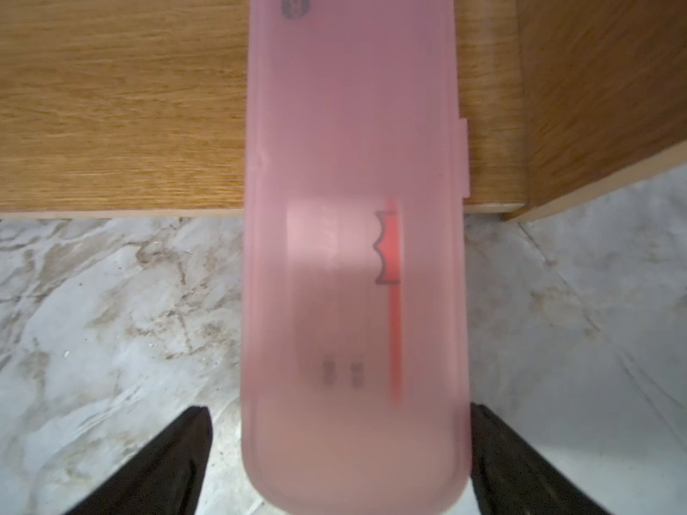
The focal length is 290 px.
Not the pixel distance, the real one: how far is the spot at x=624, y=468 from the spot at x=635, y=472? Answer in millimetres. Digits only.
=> 4
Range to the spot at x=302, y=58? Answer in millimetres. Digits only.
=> 104
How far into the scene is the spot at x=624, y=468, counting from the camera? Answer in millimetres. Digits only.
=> 118
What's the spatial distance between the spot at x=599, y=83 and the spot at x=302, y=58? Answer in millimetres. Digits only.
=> 90
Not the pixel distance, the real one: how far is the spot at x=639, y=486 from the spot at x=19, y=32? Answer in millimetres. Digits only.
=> 332
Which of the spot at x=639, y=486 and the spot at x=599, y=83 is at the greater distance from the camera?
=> spot at x=639, y=486
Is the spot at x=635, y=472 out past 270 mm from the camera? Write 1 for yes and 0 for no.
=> 0
